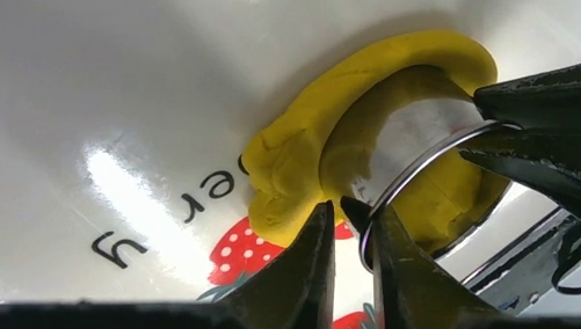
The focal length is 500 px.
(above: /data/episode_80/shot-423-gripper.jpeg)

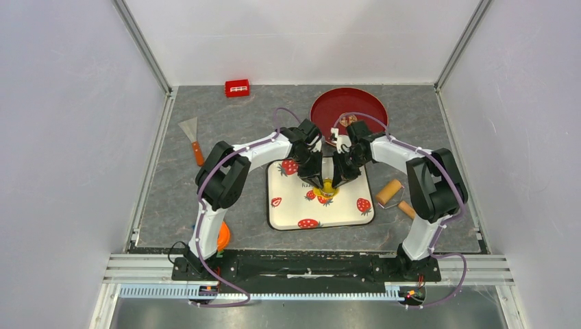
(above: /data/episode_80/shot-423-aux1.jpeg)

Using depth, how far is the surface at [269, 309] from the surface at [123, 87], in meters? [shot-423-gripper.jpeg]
0.061 metres
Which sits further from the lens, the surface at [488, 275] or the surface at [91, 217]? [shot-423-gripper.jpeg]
the surface at [488, 275]
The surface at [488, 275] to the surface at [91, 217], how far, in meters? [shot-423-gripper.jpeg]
0.271 metres
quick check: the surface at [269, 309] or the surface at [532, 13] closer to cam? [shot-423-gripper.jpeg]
the surface at [269, 309]
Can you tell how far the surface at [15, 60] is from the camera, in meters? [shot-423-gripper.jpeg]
0.098 metres
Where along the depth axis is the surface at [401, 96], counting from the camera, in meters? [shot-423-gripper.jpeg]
0.136 metres
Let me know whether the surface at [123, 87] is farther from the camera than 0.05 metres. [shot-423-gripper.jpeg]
yes
